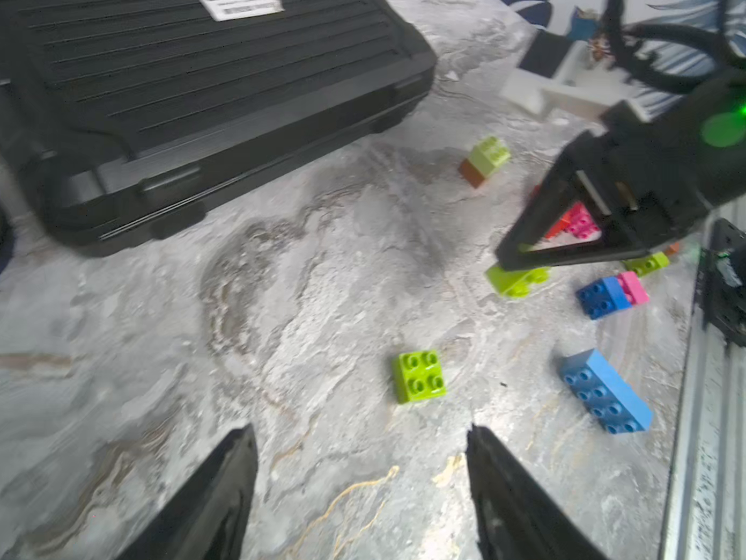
<question>If the camera were pointing due south, would the long blue lego brick located at column 604, row 391 be west or east of the lime green lego brick located at column 414, row 366?</question>
<answer>west</answer>
<question>Explaining to a person looking back at the camera: is the long blue lego brick located at column 604, row 391 on their left or right relative to the lime green lego brick located at column 414, row 366?</question>
<answer>left</answer>
